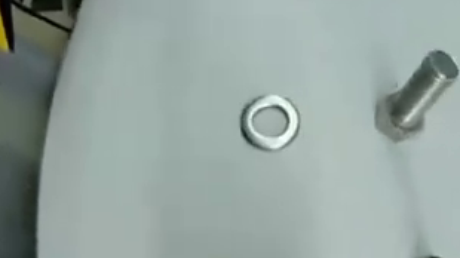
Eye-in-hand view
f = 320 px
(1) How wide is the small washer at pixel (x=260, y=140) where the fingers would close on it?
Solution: 3.5 centimeters.
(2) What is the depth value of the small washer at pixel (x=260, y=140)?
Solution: 18.4 centimeters.
